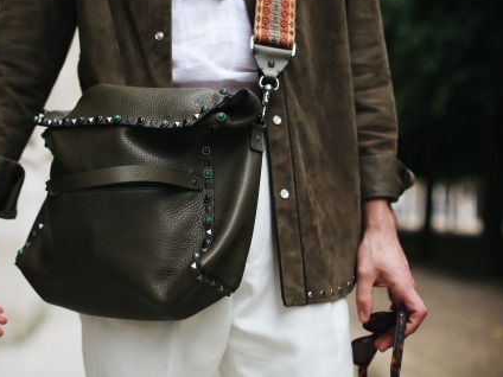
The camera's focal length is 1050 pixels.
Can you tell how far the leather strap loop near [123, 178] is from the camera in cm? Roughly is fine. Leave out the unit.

129

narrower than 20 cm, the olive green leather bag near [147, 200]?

No.

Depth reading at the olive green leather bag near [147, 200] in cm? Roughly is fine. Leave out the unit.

129

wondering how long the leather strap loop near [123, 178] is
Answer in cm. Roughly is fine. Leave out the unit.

19

